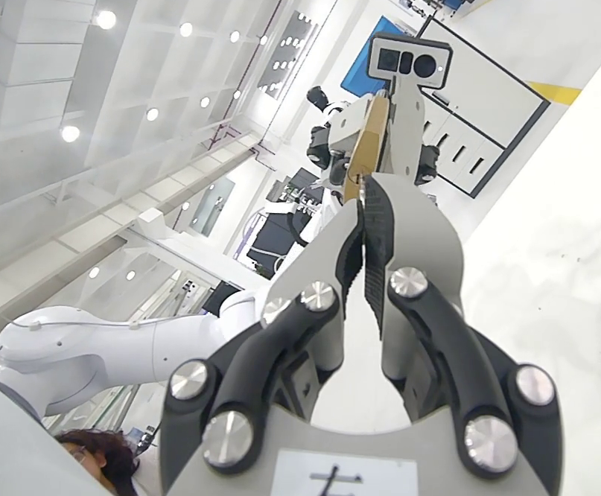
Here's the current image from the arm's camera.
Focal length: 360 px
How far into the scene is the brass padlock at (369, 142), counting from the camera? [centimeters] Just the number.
15.5

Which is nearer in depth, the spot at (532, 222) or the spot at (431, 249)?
spot at (431, 249)

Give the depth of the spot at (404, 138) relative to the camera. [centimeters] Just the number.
18.2

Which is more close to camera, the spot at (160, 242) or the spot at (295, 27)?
spot at (160, 242)

